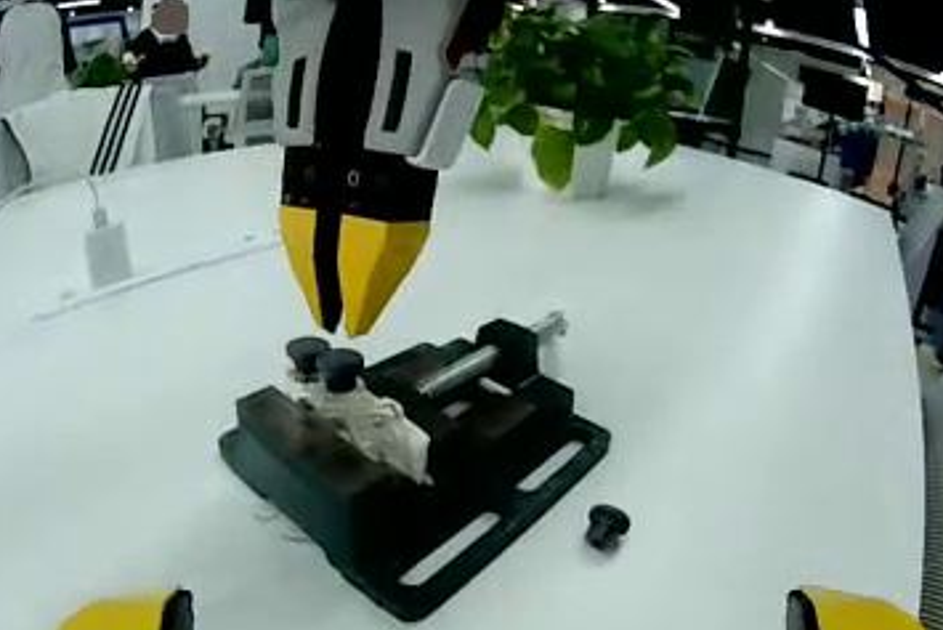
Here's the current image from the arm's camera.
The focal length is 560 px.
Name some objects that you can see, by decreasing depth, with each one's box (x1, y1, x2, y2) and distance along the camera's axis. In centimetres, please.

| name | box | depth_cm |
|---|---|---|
| computer monitor | [800, 64, 869, 120] | 387.2 |
| computer monitor | [66, 16, 128, 66] | 383.8 |
| white office chair | [231, 69, 276, 146] | 270.7 |
| green potted plant | [72, 53, 130, 90] | 217.0 |
| white office chair | [143, 74, 199, 159] | 100.0 |
| green potted plant | [473, 11, 693, 199] | 69.8 |
| black bench vise | [220, 316, 611, 622] | 25.4 |
| black screw | [584, 505, 630, 553] | 21.8 |
| black screw | [287, 338, 332, 383] | 21.8 |
| black screw | [319, 348, 364, 393] | 21.1 |

